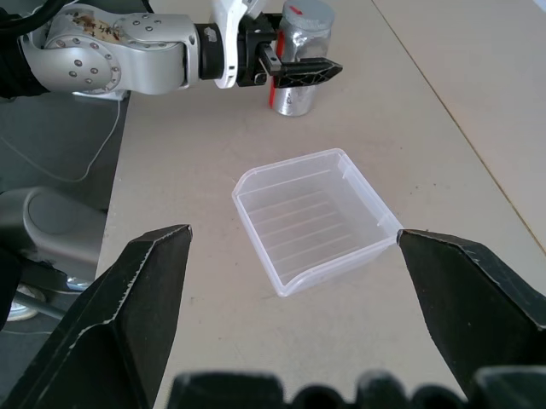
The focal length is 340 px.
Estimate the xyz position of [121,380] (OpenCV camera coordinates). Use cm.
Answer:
(-2.8, 3.4, 6.4)

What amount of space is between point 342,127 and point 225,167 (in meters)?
0.151

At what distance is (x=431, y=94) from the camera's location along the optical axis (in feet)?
1.500

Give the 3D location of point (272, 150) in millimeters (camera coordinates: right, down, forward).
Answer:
(4, -57, 355)

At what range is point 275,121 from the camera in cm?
38.3

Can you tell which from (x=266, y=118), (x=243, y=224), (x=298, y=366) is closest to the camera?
(x=298, y=366)

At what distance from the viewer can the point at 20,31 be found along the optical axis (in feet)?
0.798

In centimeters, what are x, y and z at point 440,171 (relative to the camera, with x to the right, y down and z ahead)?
(18.9, -3.7, 36.8)

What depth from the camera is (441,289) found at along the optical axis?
0.268 feet

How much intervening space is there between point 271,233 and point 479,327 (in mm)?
228

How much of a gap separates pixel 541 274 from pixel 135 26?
41.5cm

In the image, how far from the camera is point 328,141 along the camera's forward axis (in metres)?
0.373

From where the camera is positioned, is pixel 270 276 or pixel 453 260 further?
pixel 270 276

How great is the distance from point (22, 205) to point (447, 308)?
17.73 inches

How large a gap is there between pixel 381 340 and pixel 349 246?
0.080m

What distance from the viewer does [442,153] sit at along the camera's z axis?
0.386 m

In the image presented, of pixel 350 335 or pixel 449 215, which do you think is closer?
pixel 350 335

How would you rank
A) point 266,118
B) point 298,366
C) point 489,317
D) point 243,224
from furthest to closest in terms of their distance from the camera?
point 266,118 → point 243,224 → point 298,366 → point 489,317

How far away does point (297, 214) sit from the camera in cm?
31.0

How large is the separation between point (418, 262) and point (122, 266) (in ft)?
0.247

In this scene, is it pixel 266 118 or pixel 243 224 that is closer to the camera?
pixel 243 224

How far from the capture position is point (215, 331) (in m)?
0.240

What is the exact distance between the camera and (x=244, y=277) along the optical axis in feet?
0.876
